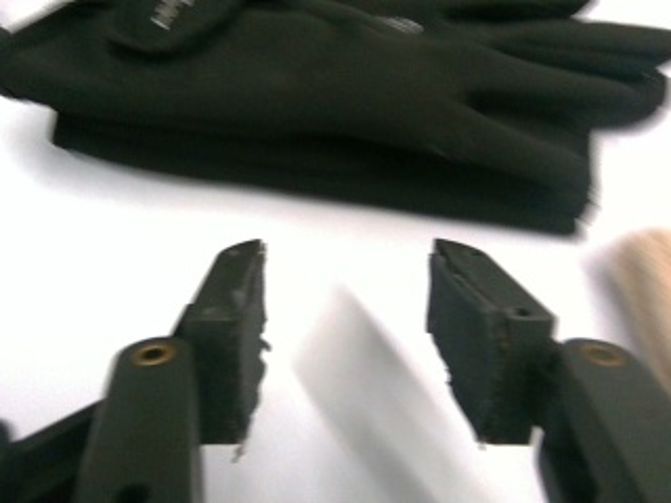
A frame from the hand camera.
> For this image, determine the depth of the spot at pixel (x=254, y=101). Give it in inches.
5.5 in.
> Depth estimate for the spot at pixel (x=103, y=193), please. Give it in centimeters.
14.8 cm.
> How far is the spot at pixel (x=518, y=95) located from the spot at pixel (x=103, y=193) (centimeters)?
14.5 cm.
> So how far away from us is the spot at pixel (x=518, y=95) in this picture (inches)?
6.3 in.
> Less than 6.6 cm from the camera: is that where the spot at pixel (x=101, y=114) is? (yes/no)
No.
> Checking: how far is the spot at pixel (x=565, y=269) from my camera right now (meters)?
0.147 m.
